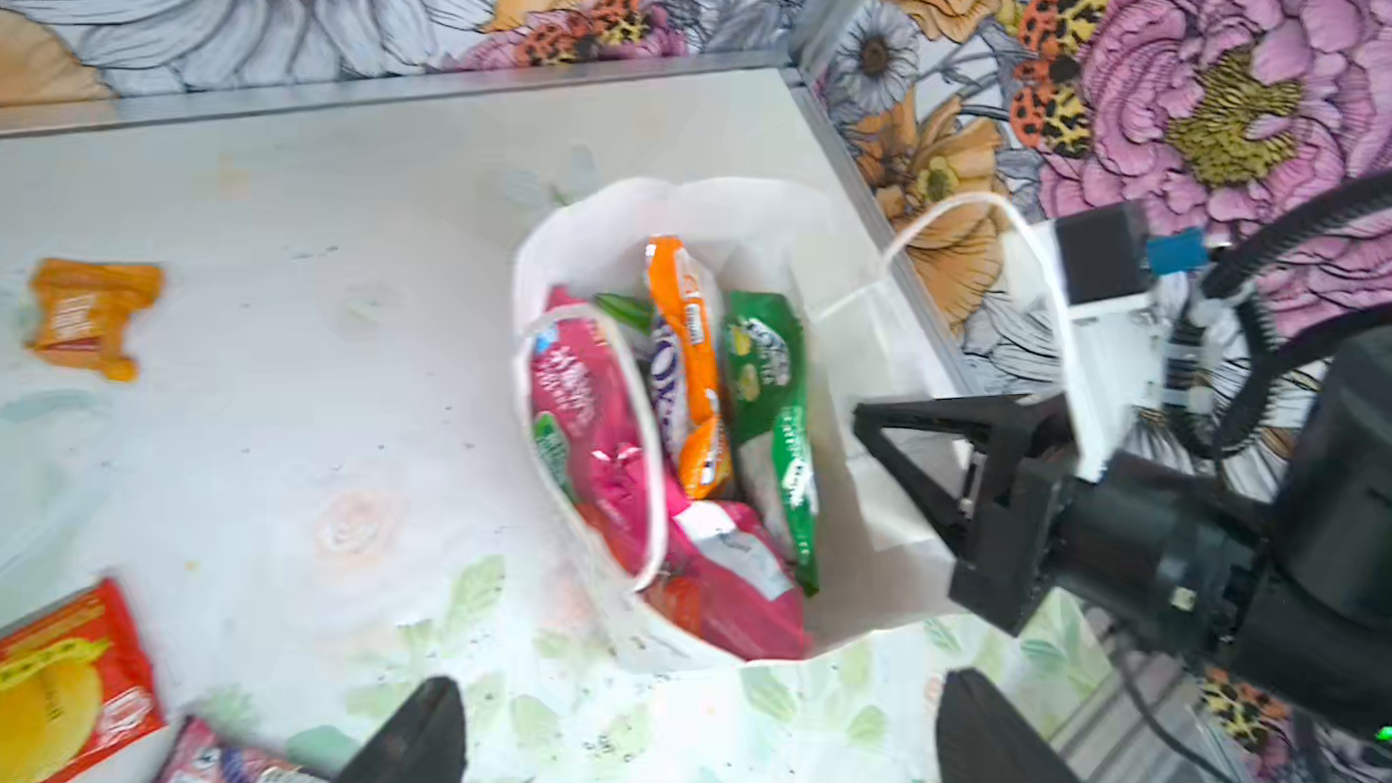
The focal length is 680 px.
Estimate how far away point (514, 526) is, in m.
0.489
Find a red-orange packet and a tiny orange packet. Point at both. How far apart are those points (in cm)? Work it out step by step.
Red-orange packet: at (19, 711), depth ≈ 34.3 cm
Tiny orange packet: at (92, 297), depth ≈ 44.5 cm
Gap in the image plane ≈ 21.0 cm
Depth gap = 44.5 - 34.3 = 10.2 cm
Straight-line distance = √(gap in the image plane² + depth gap²) = √(21.0² + 10.2²) = 23.3 cm
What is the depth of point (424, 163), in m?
0.583
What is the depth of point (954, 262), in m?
0.798
